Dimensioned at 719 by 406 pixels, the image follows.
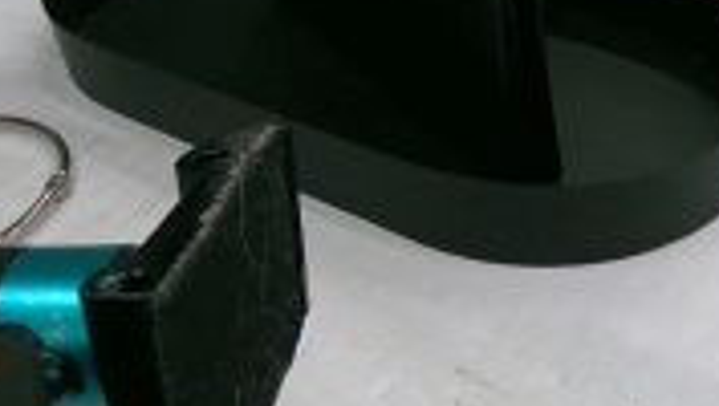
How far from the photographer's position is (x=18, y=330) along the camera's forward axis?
0.274 feet

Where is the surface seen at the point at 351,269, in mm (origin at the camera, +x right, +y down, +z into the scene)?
(-1, 20, 262)

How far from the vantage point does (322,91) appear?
13.58 inches

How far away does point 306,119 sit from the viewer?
1.085 feet

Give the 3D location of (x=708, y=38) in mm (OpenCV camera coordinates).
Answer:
(131, -62, 317)

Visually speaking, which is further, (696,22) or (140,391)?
(696,22)

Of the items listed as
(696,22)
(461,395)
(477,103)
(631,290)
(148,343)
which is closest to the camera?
(148,343)

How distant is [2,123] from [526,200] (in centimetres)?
21.1

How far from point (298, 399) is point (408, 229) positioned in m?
0.065

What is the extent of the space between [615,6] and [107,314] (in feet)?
1.023

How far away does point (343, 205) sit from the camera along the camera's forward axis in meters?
0.280

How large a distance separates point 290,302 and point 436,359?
12.5cm

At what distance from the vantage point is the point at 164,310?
0.077 meters

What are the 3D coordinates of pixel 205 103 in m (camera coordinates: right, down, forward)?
(-0.049, -0.032, 0.300)

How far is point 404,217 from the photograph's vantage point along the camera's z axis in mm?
264

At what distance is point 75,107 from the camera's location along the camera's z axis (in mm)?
355

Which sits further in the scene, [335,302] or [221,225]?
[335,302]

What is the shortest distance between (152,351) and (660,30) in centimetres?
30.5

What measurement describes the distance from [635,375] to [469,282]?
0.185 ft

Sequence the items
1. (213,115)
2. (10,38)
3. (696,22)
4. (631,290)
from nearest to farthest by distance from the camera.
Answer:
(631,290) < (213,115) < (696,22) < (10,38)

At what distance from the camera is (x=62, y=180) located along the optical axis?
1.022ft

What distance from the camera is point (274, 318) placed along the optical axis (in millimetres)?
104
